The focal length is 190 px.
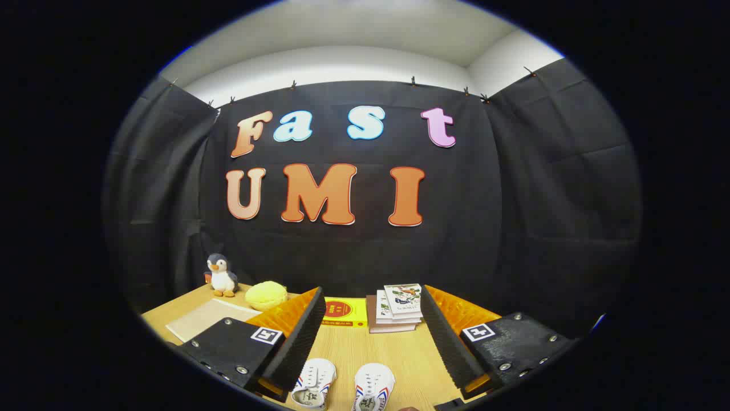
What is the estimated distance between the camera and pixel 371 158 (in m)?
0.874

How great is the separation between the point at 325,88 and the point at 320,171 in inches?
25.71

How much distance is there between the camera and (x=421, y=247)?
867mm

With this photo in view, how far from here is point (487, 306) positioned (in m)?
0.835

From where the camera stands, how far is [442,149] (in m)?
0.882

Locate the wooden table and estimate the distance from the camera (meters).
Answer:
[370,348], 0.409 meters

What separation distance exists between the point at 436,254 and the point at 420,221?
20.7 centimetres

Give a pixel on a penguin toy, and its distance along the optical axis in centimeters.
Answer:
(221, 275), 57.8 centimeters

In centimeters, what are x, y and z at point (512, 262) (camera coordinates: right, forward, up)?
(77.6, 77.7, -31.4)

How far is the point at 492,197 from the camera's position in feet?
2.842

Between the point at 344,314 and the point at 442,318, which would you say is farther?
the point at 344,314

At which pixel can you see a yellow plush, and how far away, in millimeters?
(266, 295), 534 millimeters

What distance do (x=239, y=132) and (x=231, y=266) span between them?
980mm

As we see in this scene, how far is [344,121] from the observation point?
88.0 centimetres

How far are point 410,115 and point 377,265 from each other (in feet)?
3.047

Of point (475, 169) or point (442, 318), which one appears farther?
point (475, 169)

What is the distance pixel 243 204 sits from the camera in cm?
87.2

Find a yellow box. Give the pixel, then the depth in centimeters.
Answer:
(344,311), 58.3 centimeters

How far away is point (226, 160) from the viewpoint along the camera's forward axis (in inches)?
34.72

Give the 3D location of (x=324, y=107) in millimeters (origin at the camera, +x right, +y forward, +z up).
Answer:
(-263, 884, 687)

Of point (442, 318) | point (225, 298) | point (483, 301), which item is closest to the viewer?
point (442, 318)
